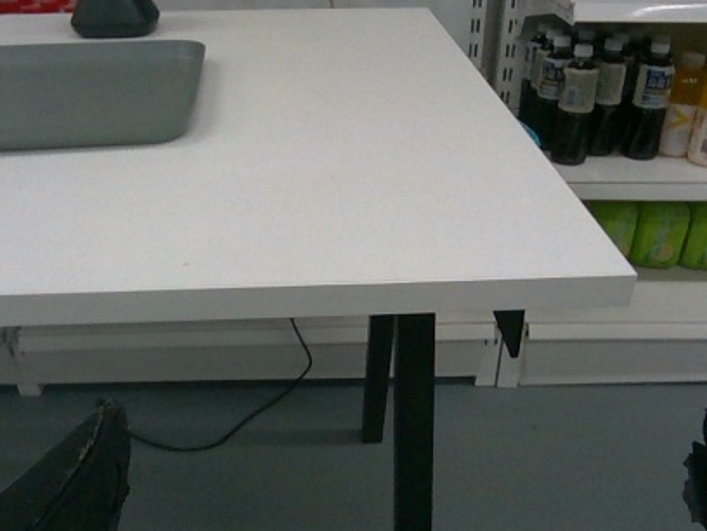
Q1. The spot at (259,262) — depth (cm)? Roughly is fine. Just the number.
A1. 37

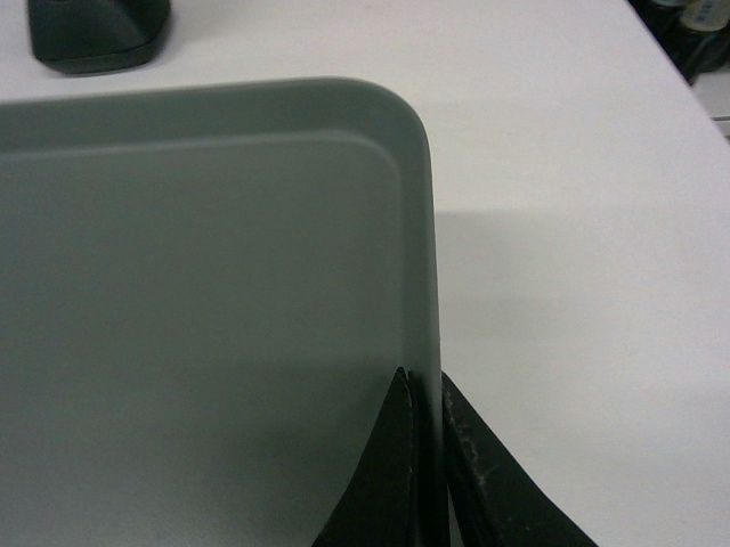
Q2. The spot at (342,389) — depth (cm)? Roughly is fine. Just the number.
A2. 11

